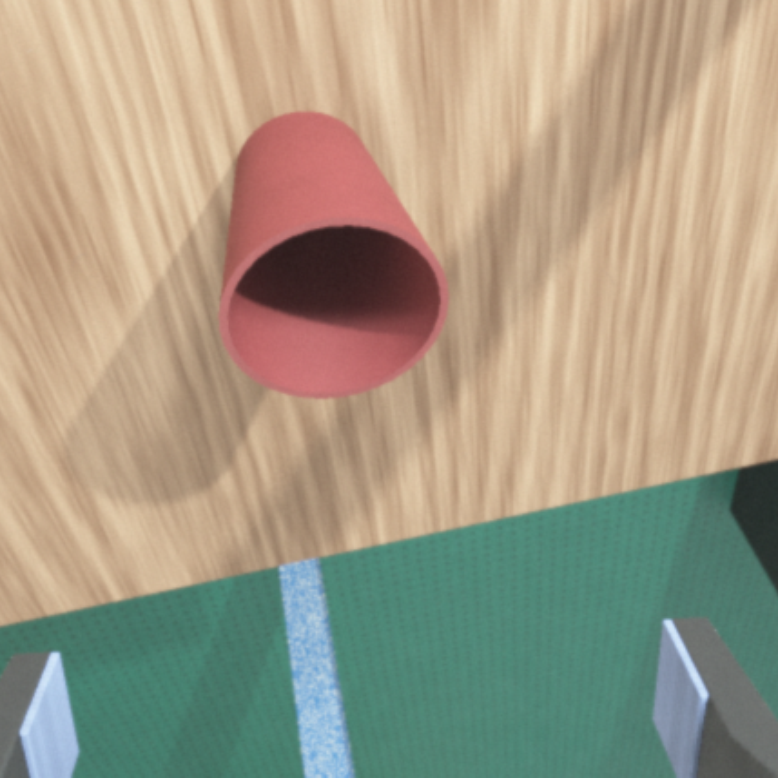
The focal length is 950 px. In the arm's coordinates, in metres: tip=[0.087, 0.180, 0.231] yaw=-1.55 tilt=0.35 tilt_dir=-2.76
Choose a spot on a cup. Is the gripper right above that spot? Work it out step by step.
Cup: at (323, 280)
Where the gripper would land: (240, 9)
Gap right in the image ≈ 0.020 m
Gap up in the image ≈ -0.100 m
Image right, in the arm's axes = (cos(yaw), sin(yaw)) = (cos(-1.55), sin(-1.55)) = (0.021, -1.000)
Image up, in the arm's axes = (-sin(yaw), cos(yaw)) = (1.000, 0.021)
Move = gap right * image right + gap up * image up = 0.020 * (0.021, -1.000) + (-0.100) * (1.000, 0.021) = (-0.100, -0.022) m
New position = tip + move = (0.087, 0.180) + (-0.100, -0.022) = (-0.013, 0.158) m
Distance to move = sqrt((-0.100)^2 + (-0.022)^2) = 0.102 m
Lined up (within 0.02 m)? 0.102 >= 0.02, so no
